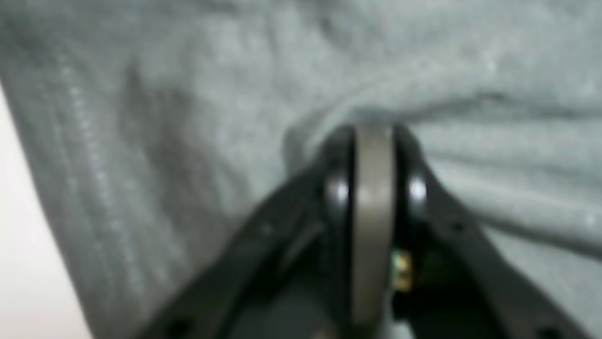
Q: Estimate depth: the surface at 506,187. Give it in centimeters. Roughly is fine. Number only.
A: 13
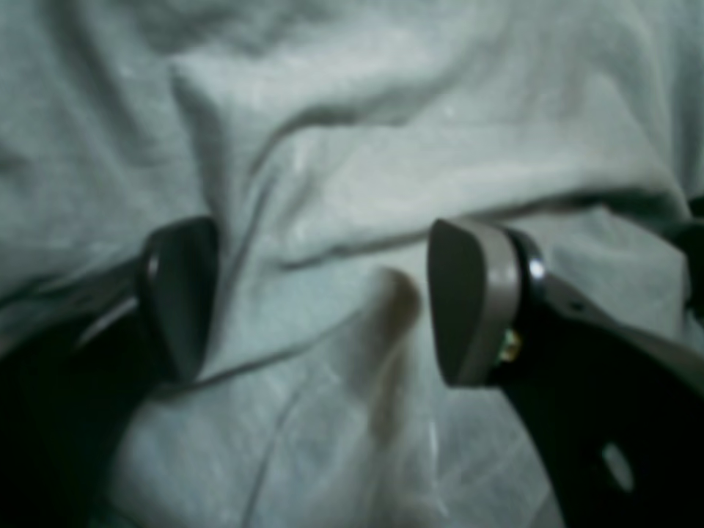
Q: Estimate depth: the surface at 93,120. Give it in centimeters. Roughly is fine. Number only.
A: 11
